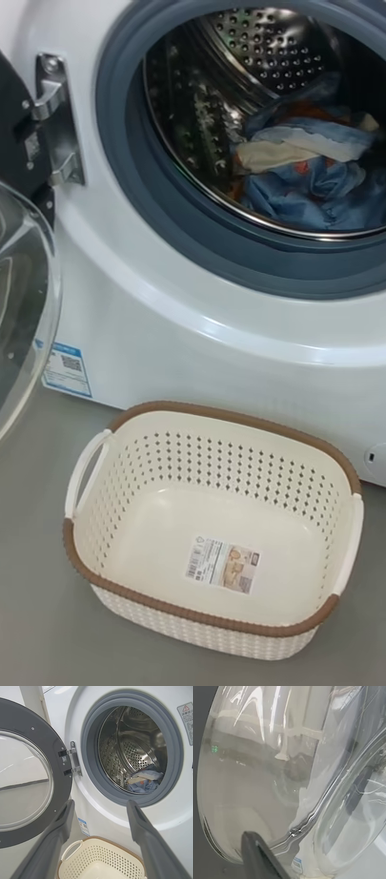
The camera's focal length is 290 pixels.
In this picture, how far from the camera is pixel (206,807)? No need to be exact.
Approximately 23 cm.
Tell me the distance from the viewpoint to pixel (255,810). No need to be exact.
Approximately 25 cm.
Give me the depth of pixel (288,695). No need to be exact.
Approximately 23 cm.
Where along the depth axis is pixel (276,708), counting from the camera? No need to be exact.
Approximately 22 cm.
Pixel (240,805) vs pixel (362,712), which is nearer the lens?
Pixel (240,805).
